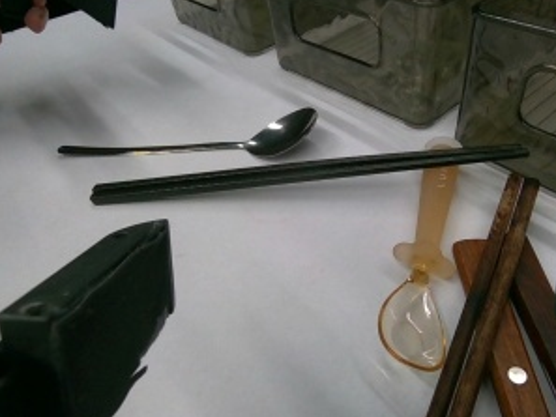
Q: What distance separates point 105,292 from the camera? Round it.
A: Roughly 7 cm.
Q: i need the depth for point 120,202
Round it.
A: Roughly 25 cm.
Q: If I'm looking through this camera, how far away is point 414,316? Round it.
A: Roughly 16 cm.
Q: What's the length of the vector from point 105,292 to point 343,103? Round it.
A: Roughly 24 cm.
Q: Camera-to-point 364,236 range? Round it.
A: Roughly 20 cm.
